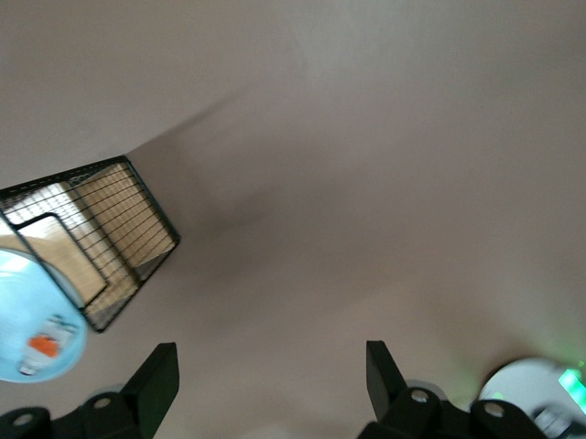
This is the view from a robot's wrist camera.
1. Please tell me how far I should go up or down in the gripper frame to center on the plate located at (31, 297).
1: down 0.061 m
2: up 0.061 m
1
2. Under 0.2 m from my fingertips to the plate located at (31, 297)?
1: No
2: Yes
1
